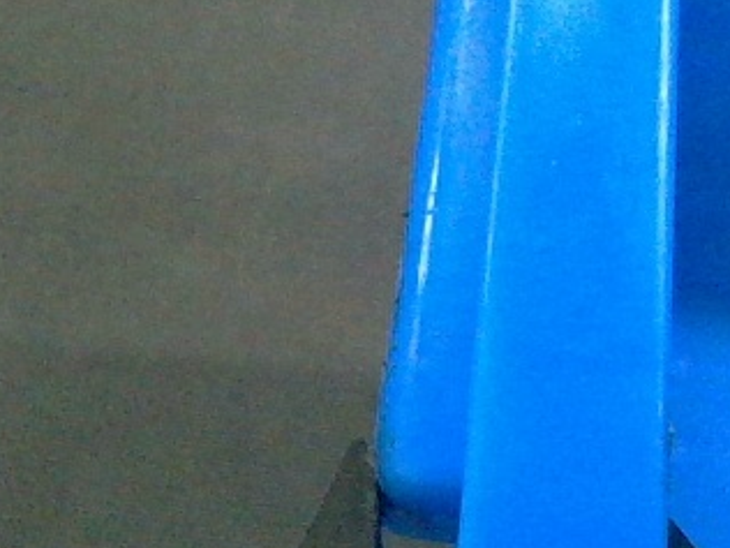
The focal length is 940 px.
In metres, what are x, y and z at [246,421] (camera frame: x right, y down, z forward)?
(-0.051, 0.064, 0.406)

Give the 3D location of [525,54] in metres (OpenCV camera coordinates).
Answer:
(0.014, -0.019, 0.080)

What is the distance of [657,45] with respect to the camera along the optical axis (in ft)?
0.257

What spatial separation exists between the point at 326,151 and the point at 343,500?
1.545 ft

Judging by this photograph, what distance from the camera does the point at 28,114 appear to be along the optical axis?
556mm

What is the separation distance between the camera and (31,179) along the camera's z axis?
0.515 meters

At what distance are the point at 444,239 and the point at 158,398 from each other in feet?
1.160

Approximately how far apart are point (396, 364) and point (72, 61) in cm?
56.7

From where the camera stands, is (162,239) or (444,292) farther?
(162,239)

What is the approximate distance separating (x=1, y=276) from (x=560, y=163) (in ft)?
1.413

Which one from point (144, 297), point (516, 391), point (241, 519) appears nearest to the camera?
point (516, 391)

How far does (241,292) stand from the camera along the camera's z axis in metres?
0.461

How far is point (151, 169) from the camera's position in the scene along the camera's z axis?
0.524 metres

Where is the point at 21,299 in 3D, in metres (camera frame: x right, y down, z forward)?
(-0.163, 0.012, 0.451)

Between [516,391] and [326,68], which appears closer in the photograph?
[516,391]

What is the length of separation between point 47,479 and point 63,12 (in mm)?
370

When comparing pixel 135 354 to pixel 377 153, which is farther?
pixel 377 153

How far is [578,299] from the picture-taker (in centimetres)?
7.2

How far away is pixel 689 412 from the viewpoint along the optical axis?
9.76 inches

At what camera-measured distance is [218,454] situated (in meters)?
0.394

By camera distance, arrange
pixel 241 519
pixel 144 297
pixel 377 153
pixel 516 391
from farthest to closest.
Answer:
pixel 377 153, pixel 144 297, pixel 241 519, pixel 516 391

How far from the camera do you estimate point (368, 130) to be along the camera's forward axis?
56.0 centimetres

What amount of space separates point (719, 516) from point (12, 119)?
1.536 ft
